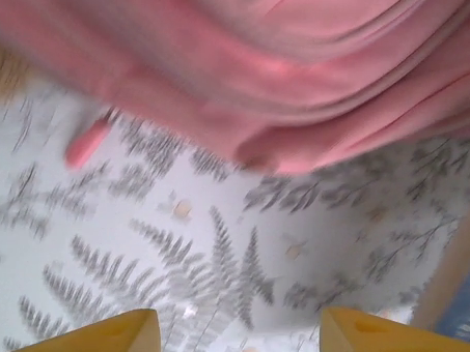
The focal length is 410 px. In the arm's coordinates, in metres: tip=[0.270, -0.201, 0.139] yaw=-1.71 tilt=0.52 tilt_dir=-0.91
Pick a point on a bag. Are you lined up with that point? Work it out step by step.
Bag: at (314, 33)
Spot straight below the gripper: (151, 226)
Error right in the image ≈ 0.049 m
Error up in the image ≈ 0.082 m
Image right, in the arm's axes = (cos(yaw), sin(yaw)) = (cos(-1.71), sin(-1.71)) = (-0.139, -0.990)
Image up, in the arm's axes = (-sin(yaw), cos(yaw)) = (0.990, -0.139)
Move = error right × image right + error up × image up = 0.049 × (-0.139, -0.990) + 0.082 × (0.990, -0.139) = (0.074, -0.060) m
New position = tip + move = (0.270, -0.201) + (0.074, -0.060) = (0.344, -0.261) m
Distance to move = √(0.074² + (-0.060)²) = 0.095 m
Lined up (within 0.02 m)? 0.095 ≥ 0.02, so no
